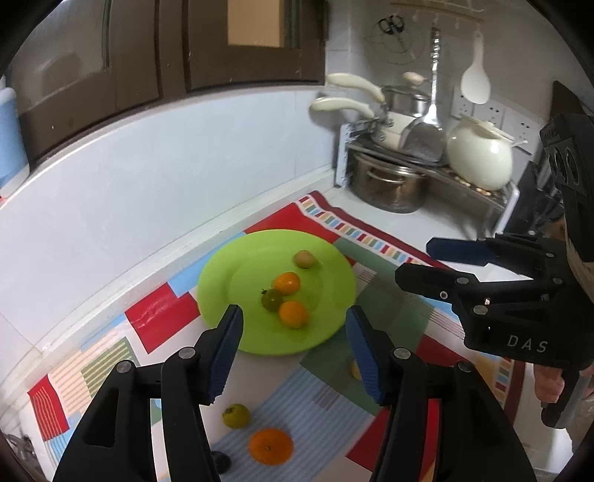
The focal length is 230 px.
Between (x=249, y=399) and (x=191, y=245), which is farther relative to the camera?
(x=191, y=245)

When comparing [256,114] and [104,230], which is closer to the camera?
[104,230]

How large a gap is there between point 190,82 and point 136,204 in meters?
0.20

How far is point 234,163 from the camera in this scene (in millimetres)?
329

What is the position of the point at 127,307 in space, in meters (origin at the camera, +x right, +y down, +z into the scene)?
(-0.244, 0.082, 0.263)

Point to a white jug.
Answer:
(479, 155)

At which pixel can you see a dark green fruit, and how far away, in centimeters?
[271,298], 27.9 centimeters

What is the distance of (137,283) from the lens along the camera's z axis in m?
0.27

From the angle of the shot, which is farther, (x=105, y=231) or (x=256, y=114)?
(x=256, y=114)

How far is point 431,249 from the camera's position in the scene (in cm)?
15.4

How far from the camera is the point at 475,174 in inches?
12.04

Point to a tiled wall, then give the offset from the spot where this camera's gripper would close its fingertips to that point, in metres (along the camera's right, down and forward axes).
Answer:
(148, 185), offset (-0.185, -0.119, 0.109)

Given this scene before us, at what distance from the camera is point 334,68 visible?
41.5 cm

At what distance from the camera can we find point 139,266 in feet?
0.90

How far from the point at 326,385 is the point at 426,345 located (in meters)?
0.14

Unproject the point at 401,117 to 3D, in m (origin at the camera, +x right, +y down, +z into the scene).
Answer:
(0.216, -0.269, 0.363)

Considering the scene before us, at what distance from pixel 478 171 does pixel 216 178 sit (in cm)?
45.7

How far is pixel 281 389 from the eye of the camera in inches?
8.52

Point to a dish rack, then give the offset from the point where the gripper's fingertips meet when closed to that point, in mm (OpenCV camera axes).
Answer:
(482, 192), offset (359, -146, 182)

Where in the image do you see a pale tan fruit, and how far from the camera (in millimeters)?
(304, 258), 334 millimeters

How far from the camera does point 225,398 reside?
0.20 metres

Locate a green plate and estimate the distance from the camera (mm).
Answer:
[326,267], 337 mm
